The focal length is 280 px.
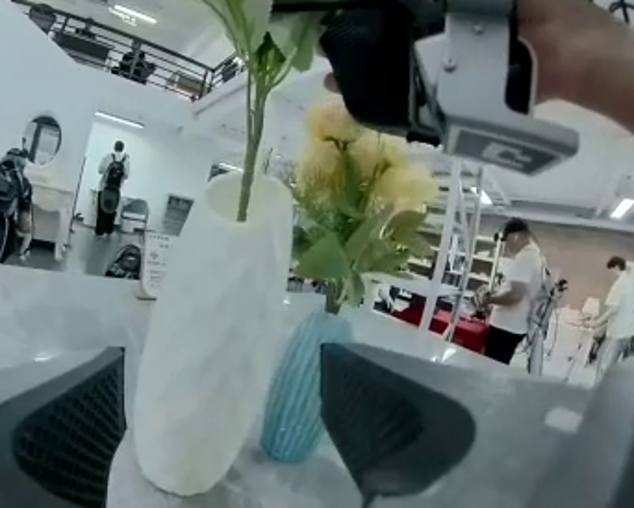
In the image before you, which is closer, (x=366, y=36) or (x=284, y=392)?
(x=366, y=36)

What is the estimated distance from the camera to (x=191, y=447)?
0.133 meters

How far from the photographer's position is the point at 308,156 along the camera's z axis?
22.4 centimetres

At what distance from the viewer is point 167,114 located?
13.445 ft

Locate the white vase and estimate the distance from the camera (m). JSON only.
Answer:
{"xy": [199, 338], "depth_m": 0.124}

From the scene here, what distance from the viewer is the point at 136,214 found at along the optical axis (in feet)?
14.202

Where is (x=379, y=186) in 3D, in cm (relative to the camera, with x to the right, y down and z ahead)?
(5.3, -5.5, 23.6)

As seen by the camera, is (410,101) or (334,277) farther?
(334,277)

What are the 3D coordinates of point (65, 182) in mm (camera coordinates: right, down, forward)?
(-2685, -723, 2163)

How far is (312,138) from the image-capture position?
0.219m

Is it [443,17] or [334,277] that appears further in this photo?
[334,277]

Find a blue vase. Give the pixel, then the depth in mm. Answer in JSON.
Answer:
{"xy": [295, 397], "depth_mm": 195}

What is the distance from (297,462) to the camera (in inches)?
8.25

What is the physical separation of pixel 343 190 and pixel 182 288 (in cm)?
14.5

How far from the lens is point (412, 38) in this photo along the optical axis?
0.445 ft

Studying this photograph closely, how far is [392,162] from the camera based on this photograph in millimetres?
235

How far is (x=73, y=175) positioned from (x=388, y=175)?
3.456 metres

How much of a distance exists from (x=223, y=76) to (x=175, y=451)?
573.6 cm

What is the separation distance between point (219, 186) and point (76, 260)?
3240 millimetres
